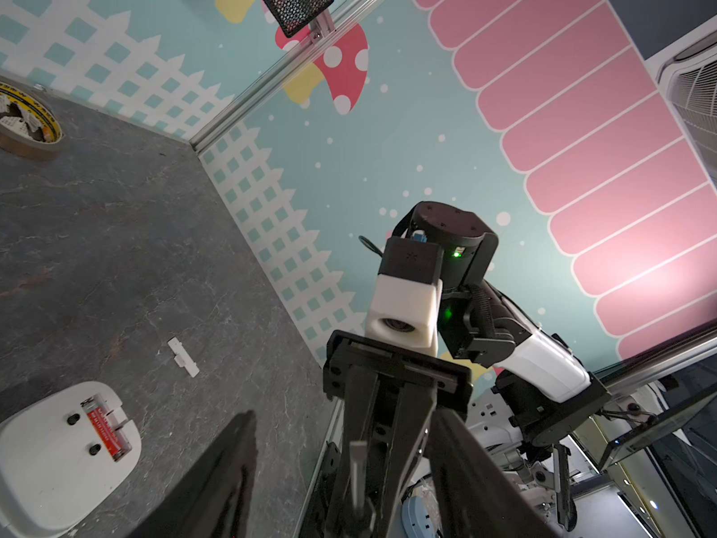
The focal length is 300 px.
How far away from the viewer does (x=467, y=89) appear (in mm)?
702

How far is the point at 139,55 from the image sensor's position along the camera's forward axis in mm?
496

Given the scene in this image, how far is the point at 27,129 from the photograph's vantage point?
0.338 meters

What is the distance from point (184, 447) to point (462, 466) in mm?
388

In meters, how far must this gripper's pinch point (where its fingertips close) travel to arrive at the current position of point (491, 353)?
0.229

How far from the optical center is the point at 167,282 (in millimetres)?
442

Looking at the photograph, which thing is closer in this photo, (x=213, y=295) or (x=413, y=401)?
(x=413, y=401)

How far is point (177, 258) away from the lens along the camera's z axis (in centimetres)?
48.8

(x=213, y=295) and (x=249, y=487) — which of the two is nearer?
(x=249, y=487)

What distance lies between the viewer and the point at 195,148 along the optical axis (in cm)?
77.6

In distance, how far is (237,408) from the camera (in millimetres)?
449

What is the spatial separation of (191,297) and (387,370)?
393 millimetres

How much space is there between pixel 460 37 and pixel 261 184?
1.905 ft

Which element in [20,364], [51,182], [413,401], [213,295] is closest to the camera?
[413,401]

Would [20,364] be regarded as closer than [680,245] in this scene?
Yes

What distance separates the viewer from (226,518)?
0.077m

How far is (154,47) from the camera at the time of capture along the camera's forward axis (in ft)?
1.643

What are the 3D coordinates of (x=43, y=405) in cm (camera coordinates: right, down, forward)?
(-24.6, 9.9, 22.0)

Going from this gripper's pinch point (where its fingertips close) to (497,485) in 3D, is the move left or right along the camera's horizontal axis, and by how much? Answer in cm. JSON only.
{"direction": "right", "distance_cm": 3.6}

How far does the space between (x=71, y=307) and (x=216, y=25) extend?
0.526 metres

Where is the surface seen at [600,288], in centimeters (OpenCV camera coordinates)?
(53.9, 3.9, 71.4)

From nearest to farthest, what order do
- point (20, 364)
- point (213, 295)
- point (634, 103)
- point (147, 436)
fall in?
point (20, 364), point (147, 436), point (213, 295), point (634, 103)

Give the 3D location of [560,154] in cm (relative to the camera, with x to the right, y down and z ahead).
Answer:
(44.3, -23.7, 68.9)

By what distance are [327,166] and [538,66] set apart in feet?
1.681

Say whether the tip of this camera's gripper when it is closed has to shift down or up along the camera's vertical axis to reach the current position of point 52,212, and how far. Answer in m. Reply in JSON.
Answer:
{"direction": "up", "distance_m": 0.112}

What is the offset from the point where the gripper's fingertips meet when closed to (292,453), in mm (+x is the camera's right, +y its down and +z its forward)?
(-106, 244, 413)

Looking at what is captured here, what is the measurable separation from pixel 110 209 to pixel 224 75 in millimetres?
415
